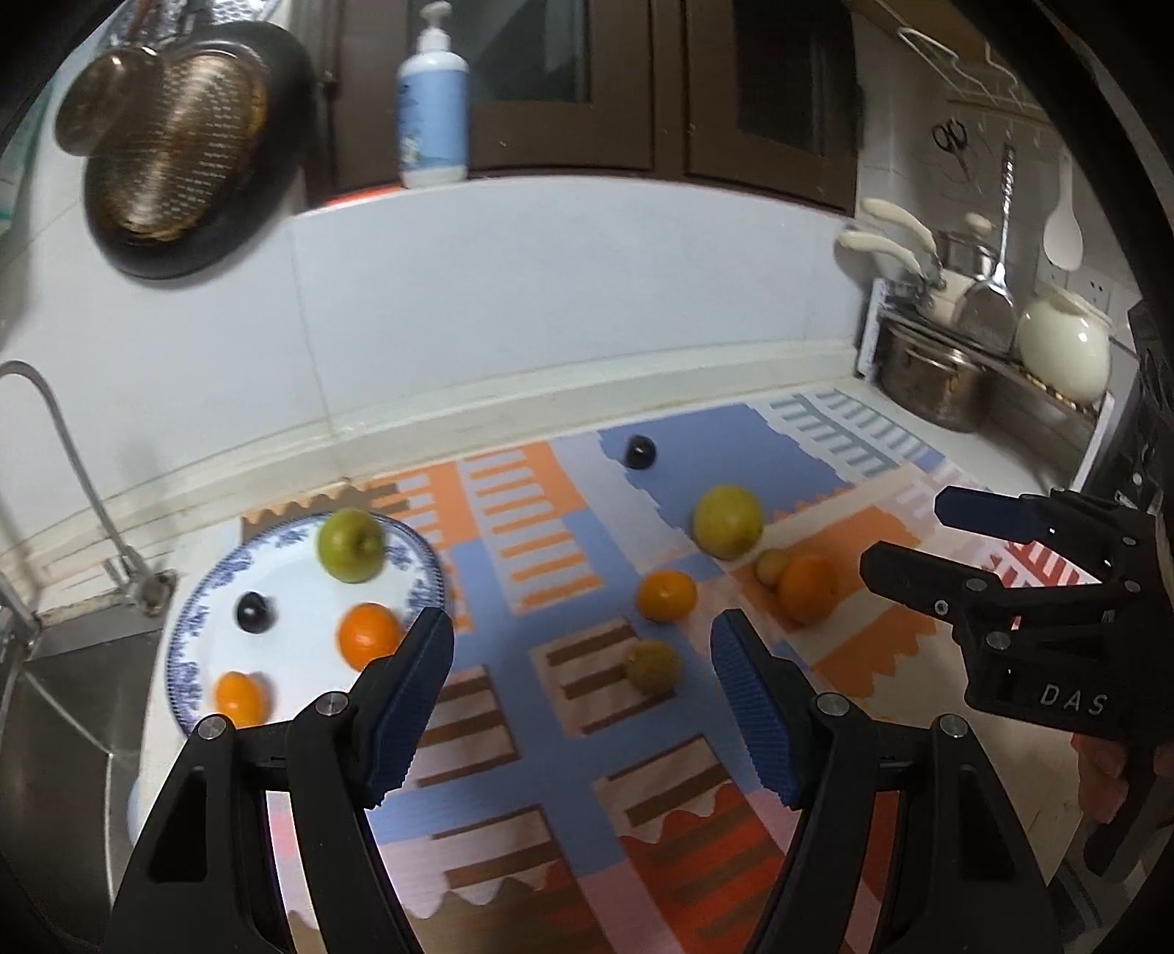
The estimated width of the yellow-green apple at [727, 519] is 4.9 centimetres.
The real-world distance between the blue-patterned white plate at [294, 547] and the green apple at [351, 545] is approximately 8.6 centimetres.
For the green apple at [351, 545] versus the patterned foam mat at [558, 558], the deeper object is the patterned foam mat.
